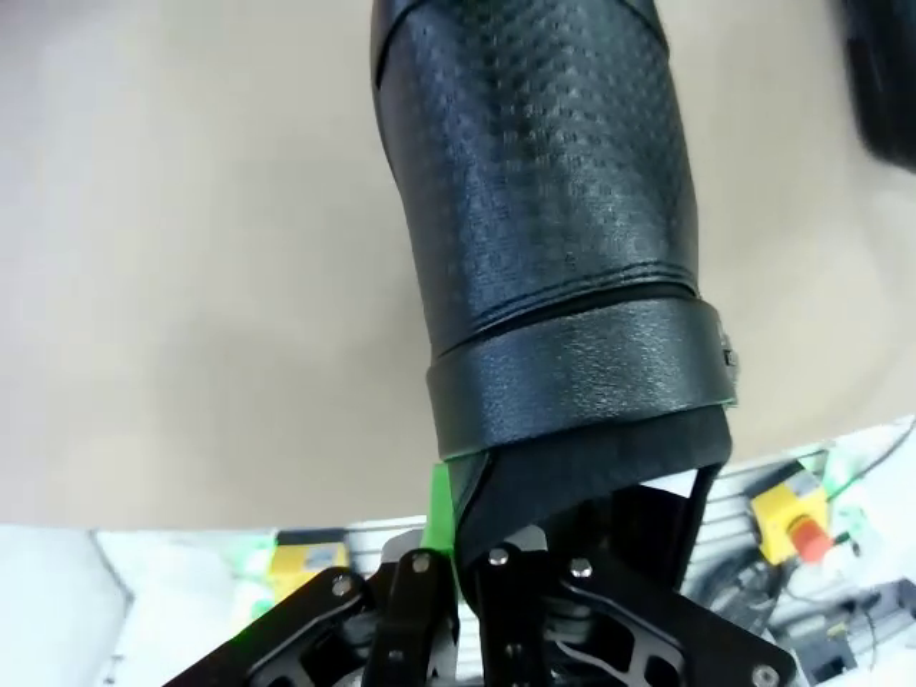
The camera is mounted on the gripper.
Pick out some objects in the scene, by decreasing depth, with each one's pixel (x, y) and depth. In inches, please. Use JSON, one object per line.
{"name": "black object", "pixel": [744, 590], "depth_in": 20.1}
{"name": "yellow box", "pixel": [299, 556], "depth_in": 17.3}
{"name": "yellow box", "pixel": [776, 510], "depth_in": 17.1}

